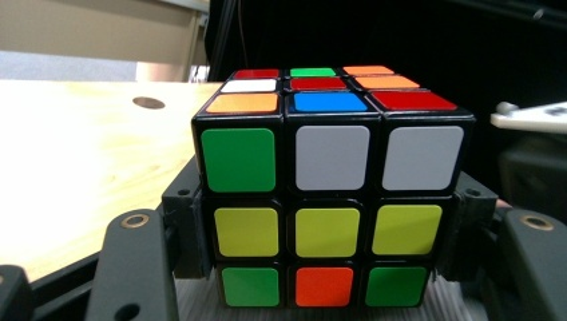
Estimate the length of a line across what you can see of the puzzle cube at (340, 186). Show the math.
True size ≈ 6.3 cm
Edge pixels: (203, 186), (454, 186)
Apparent size = 454 - 203 = 251 px
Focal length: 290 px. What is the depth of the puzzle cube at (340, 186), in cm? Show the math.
Depth = focal length × true size / apparent size = 290 × 6.3 / 251 = 7.3 cm
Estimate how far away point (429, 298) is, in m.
0.123
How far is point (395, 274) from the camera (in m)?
0.084
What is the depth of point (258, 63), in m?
1.447
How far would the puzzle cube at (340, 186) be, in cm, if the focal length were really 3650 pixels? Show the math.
Depth = focal length × true size / apparent size = 3650 × 6.3 / 251 = 91.6 cm
